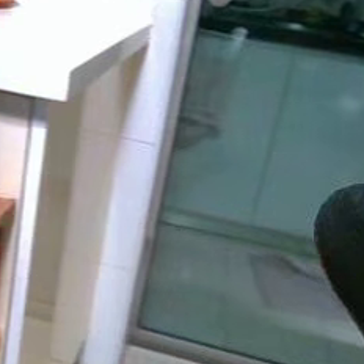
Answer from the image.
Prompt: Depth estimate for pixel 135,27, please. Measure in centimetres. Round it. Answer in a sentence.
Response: Looking through the camera, pixel 135,27 is about 94 centimetres away.

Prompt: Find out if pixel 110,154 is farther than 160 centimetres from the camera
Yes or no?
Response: no

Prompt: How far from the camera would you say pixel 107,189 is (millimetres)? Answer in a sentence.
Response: Pixel 107,189 has a depth from the camera of 1133 millimetres.

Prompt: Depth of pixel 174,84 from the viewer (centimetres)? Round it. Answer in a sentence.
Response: Relative to the camera, pixel 174,84 sits at a depth of 111 centimetres.

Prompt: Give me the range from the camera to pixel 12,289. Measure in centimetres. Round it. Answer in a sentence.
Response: The distance from the camera to pixel 12,289 is 71 centimetres.

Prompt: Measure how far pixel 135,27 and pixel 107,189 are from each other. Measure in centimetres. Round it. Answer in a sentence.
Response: The distance separating pixel 135,27 and pixel 107,189 is roughly 32 centimetres.

